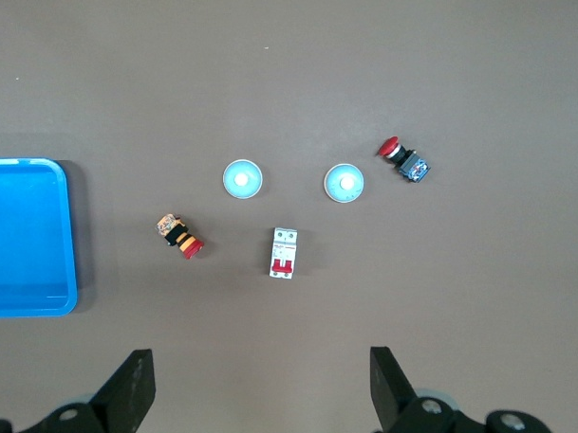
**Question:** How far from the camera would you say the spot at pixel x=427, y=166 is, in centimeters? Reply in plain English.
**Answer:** In camera coordinates, the spot at pixel x=427, y=166 has a depth of 58.3 cm.

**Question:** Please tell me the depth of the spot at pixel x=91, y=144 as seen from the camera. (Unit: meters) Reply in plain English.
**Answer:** The estimated depth of the spot at pixel x=91, y=144 from the camera is 0.599 m.

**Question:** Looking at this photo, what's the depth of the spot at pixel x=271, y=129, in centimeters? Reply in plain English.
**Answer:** Measured from the camera, the spot at pixel x=271, y=129 is 60.1 cm away.

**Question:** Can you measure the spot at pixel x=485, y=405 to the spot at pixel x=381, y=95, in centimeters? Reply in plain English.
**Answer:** The spot at pixel x=485, y=405 and the spot at pixel x=381, y=95 are 58.7 cm apart.

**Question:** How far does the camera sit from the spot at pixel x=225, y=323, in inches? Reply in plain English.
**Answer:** Looking through the camera, the spot at pixel x=225, y=323 is about 25.2 in away.

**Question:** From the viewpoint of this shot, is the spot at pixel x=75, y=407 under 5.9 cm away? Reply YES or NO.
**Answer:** NO

